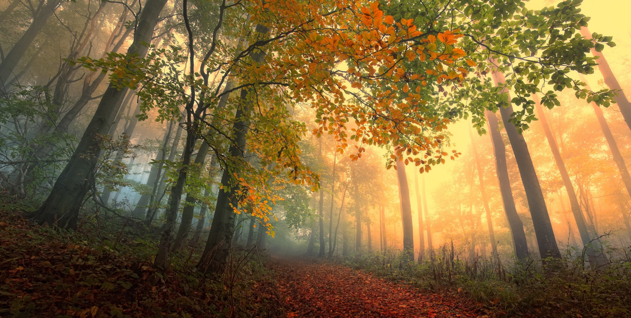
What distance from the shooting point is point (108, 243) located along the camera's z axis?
4109 mm

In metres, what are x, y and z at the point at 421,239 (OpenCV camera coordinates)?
(11.78, 8.95, 23.50)

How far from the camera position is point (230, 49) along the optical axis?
436cm

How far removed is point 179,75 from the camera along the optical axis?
214 inches

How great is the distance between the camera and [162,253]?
3.50m

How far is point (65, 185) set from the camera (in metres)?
4.74

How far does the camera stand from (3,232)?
3.45 meters

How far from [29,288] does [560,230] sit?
1964 inches

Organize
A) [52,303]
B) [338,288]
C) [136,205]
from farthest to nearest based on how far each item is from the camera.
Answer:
[136,205], [338,288], [52,303]

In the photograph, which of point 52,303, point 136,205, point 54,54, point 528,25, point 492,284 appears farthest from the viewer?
point 54,54

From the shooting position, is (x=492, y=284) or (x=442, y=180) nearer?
(x=492, y=284)

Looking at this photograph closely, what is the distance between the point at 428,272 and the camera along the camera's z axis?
21.5ft

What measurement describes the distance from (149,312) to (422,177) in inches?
1130

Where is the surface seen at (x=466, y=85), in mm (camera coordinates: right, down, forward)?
(2835, -1378, 3984)

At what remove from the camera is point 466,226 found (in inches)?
941

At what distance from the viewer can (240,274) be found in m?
5.16

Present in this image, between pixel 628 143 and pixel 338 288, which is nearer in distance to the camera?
pixel 338 288

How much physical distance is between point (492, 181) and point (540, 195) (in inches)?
664

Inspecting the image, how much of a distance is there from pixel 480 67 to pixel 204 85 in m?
4.83

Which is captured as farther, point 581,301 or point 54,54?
point 54,54

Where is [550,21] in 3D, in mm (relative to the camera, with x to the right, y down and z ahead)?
(3177, -1859, 2861)

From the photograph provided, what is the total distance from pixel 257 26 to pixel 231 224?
20.8 feet

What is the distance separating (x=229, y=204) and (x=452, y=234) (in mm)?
26500
